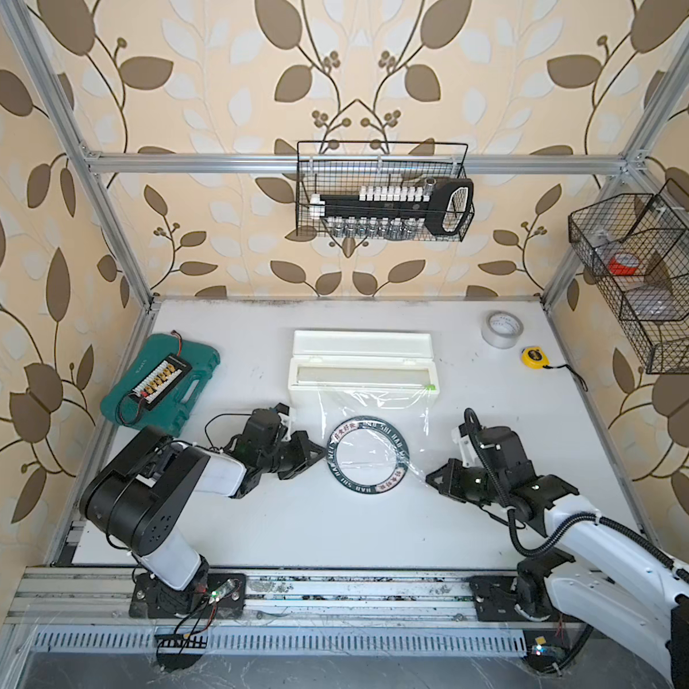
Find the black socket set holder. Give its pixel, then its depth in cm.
(442, 208), 85.6 cm
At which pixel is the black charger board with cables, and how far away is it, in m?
(152, 390), 0.960 m
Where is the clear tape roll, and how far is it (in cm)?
(500, 329), 115.4 cm
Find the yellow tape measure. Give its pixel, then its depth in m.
(532, 356), 1.064 m
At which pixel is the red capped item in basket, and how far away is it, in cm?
(620, 263), 82.0 cm
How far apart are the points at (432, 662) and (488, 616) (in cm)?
12.3
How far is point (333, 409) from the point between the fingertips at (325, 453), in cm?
9.6
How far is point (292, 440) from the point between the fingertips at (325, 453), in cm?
10.5
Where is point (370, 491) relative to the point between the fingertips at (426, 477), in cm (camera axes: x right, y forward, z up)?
-11.4, 0.9, -3.1
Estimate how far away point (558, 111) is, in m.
0.86
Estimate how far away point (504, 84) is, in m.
0.83
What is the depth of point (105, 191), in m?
1.01
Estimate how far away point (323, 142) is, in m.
0.91
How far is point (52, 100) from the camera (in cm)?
82.9
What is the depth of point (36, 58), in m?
0.78
